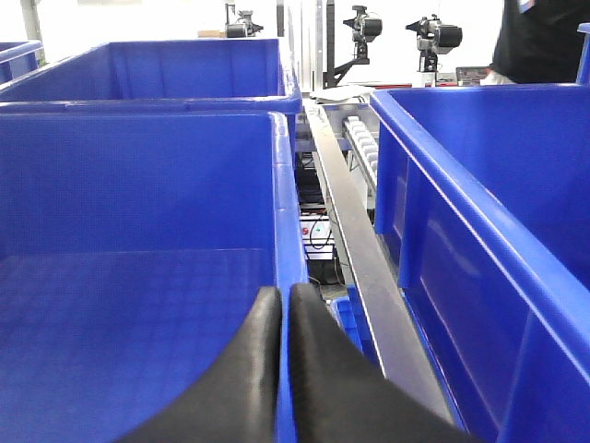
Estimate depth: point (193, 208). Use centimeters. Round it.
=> 49 cm or so.
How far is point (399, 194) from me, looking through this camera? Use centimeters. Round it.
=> About 45 cm.
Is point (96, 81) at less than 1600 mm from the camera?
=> Yes.
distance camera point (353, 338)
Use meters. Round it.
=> 0.53 m from the camera.
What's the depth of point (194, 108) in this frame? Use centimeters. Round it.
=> Depth: 46 cm.
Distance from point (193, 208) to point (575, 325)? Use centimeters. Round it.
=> approx 38 cm
